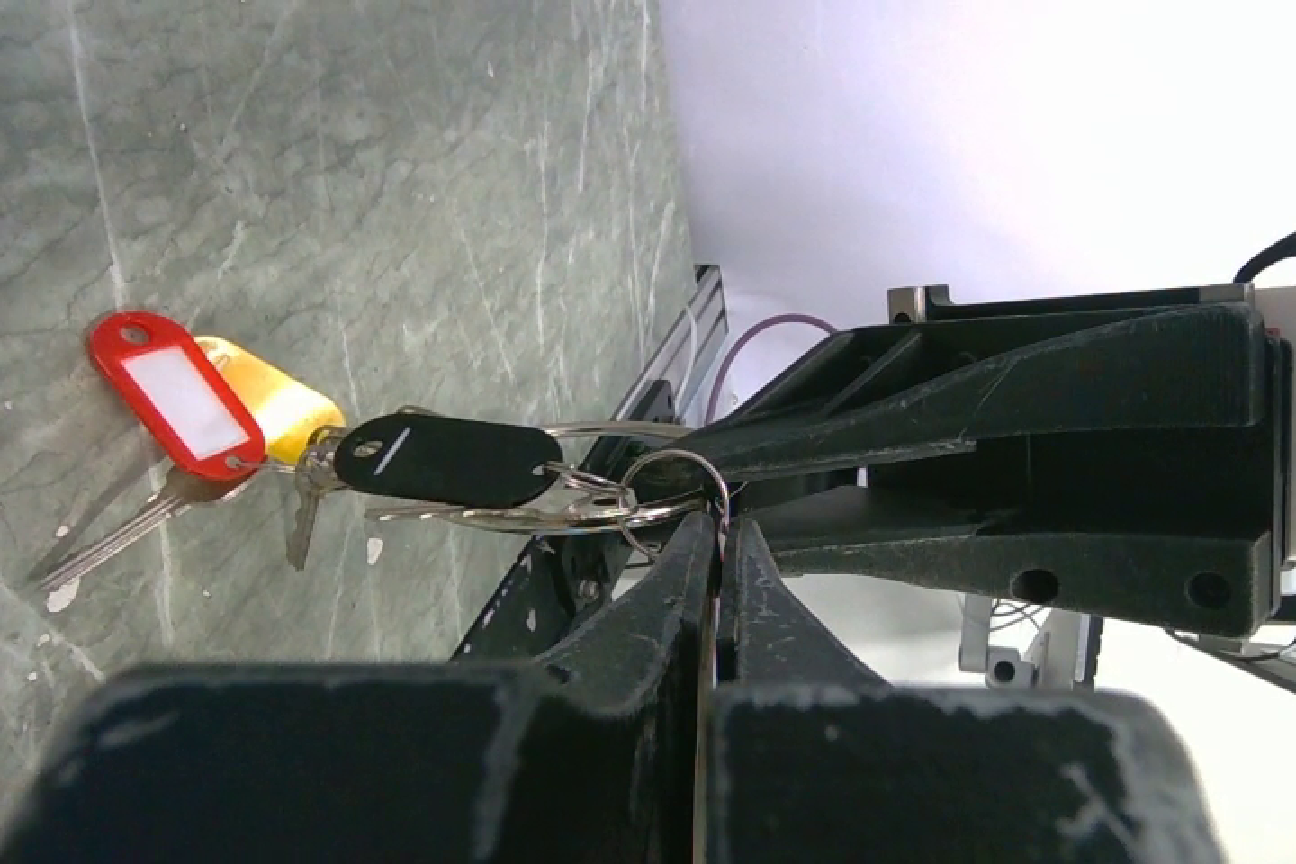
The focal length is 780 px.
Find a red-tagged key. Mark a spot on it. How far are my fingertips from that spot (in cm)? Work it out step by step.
Where the fingertips would meet: pixel (725, 528), depth ≈ 14.9 cm
Red-tagged key: pixel (152, 364), depth ≈ 18.8 cm
Ahead = object depth - fingertip depth = 18.8 - 14.9 = 3.9 cm
Right of the fingertips ≈ -14.2 cm
Down from the fingertips ≈ -3.5 cm
Straight-line distance = √(ahead² + right² + down²) = √(3.9² + (-14.2)² + (-3.5)²) = 15.1 cm
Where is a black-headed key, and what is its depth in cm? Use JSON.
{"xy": [427, 458], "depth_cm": 16.8}
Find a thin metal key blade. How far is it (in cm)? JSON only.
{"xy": [189, 490], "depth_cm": 21.3}
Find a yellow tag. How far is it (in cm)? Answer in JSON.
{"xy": [290, 409], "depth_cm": 20.9}
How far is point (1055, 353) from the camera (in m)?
0.154
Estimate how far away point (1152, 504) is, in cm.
16.1
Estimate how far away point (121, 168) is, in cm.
19.1
